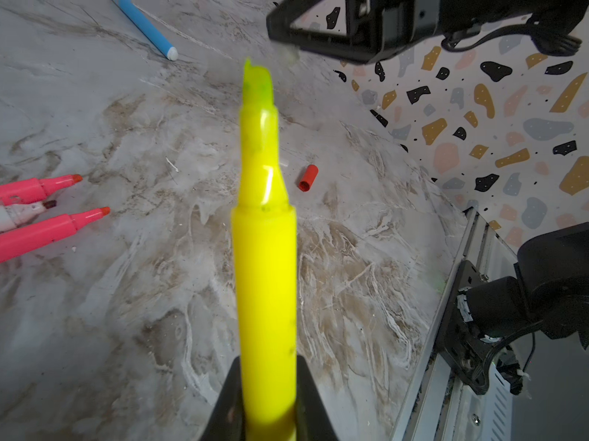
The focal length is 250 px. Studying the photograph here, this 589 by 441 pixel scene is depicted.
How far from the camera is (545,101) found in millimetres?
491

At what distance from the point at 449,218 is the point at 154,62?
54.8 centimetres

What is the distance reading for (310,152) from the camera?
0.378 metres

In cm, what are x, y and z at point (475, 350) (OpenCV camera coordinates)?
(21.8, 14.8, 31.6)

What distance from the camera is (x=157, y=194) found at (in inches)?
8.52

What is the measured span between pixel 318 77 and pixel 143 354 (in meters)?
0.546

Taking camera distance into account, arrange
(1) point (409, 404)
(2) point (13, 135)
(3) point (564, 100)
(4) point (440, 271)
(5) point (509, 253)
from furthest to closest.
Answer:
1. (5) point (509, 253)
2. (3) point (564, 100)
3. (4) point (440, 271)
4. (1) point (409, 404)
5. (2) point (13, 135)

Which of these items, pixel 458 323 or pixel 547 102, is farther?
pixel 547 102

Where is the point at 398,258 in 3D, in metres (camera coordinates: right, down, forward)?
(0.143, 0.051, 0.359)

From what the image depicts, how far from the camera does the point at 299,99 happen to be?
1.466ft

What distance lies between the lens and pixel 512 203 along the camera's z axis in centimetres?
56.6

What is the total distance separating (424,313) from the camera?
328 millimetres

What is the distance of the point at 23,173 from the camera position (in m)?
0.168

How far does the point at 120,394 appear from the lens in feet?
0.453

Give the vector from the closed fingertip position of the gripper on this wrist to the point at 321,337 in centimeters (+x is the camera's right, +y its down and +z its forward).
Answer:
(3.4, 4.8, 14.0)

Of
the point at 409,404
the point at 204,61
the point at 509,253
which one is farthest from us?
the point at 509,253

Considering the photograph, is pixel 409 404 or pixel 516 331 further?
pixel 516 331

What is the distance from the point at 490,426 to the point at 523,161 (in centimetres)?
46.3

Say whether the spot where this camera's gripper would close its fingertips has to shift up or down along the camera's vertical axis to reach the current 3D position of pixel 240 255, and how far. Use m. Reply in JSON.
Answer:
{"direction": "up", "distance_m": 0.048}

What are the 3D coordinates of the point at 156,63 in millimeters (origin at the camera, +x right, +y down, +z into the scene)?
(-173, -182, 303)

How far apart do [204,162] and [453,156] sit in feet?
1.845

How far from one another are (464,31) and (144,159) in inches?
10.63

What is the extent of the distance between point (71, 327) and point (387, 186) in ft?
1.447

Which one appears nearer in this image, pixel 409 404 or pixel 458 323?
pixel 409 404

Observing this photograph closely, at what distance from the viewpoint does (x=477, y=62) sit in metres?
0.523

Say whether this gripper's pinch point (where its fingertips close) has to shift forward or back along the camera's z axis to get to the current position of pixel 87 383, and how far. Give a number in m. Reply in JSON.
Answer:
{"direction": "forward", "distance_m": 0.042}

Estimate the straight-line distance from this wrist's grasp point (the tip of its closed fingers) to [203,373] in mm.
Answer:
105
